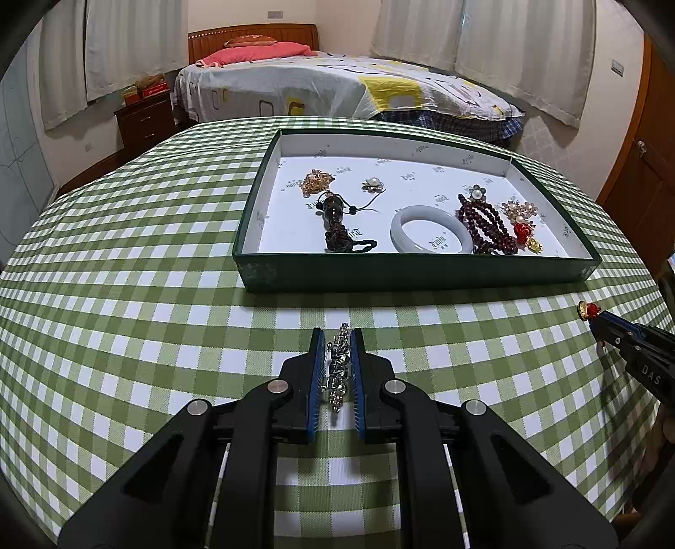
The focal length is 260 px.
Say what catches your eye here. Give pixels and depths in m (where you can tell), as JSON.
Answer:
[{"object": "dark tassel pendant", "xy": [336, 220], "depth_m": 0.191}, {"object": "bed", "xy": [338, 85], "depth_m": 0.490}, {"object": "white bangle", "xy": [430, 230]}, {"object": "silver chain bracelet", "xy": [340, 365]}, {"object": "wooden door", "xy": [646, 169]}, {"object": "green tray", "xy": [416, 277], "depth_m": 0.155}]

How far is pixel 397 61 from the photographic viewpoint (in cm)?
148.4

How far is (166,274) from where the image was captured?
163 millimetres

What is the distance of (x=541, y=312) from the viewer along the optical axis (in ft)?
0.526

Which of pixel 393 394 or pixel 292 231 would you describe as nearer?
pixel 393 394

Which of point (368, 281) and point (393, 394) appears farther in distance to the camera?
point (368, 281)

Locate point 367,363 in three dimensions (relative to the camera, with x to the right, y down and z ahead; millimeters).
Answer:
(11, 33, 90)

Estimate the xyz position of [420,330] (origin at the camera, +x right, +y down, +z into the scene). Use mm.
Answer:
(50, 35, 148)

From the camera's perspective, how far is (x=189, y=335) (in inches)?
5.30

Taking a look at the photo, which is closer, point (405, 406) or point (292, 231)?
point (405, 406)

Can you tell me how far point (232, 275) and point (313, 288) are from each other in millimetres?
58

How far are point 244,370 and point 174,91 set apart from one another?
244.2 centimetres

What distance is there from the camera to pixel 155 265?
0.167 metres

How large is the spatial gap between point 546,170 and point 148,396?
796 mm

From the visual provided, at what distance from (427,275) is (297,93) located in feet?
2.242

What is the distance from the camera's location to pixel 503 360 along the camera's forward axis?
0.135 metres

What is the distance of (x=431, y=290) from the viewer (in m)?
0.169

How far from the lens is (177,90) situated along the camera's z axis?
1.426 m
